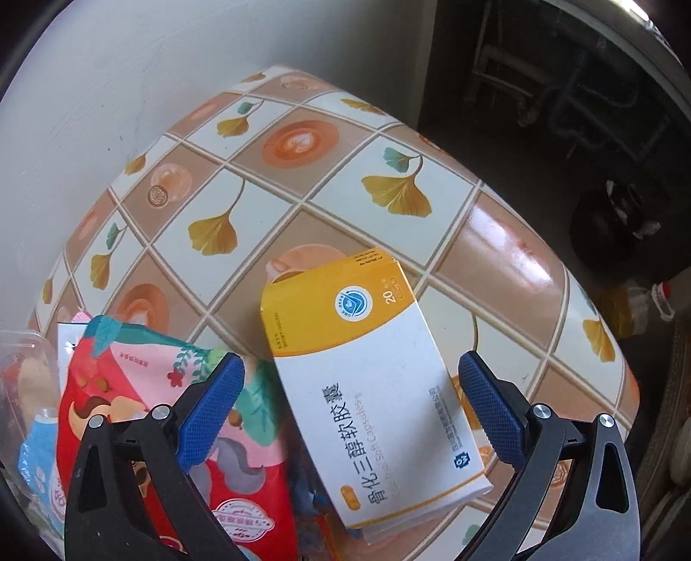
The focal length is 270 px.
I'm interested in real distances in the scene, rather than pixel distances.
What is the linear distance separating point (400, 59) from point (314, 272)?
77.8 centimetres

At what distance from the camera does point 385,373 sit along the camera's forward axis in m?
0.114

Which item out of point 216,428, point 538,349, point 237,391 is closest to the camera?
point 216,428

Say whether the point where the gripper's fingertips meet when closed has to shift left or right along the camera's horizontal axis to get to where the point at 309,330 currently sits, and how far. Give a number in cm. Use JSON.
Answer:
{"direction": "left", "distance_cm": 2.3}

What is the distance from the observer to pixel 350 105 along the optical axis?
0.251 m

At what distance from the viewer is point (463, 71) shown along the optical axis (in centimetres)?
78.1

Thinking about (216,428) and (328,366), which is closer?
(216,428)

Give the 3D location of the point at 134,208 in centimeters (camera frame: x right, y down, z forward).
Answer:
(-24.9, -8.4, 21.5)

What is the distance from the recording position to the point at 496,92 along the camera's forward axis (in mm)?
863

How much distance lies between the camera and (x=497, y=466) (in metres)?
0.120

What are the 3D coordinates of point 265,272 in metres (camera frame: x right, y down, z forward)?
(-0.062, -0.007, 0.177)

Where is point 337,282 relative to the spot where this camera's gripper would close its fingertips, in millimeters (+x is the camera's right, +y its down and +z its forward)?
(-9, -37, 2)

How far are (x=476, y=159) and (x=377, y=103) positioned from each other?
43.4cm

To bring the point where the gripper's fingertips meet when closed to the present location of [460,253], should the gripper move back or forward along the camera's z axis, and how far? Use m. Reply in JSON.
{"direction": "forward", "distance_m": 0.045}

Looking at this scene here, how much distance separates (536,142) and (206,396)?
4.375 ft

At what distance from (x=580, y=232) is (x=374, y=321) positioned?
3.197 feet

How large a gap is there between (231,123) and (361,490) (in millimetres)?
365

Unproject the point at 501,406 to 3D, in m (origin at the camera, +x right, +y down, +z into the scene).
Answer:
(0.048, 0.040, 0.070)

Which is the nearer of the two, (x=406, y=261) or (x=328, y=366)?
(x=328, y=366)

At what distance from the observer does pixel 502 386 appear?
7.8 cm

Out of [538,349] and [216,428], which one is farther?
[538,349]

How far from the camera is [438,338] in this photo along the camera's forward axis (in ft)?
0.505

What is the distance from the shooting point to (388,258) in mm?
137

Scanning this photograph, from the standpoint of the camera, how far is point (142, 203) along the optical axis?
21.6 centimetres

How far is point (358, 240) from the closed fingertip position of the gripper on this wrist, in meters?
0.084

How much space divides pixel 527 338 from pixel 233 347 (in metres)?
0.197

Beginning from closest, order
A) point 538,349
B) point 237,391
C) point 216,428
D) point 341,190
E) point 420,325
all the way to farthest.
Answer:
point 216,428 < point 237,391 < point 420,325 < point 538,349 < point 341,190
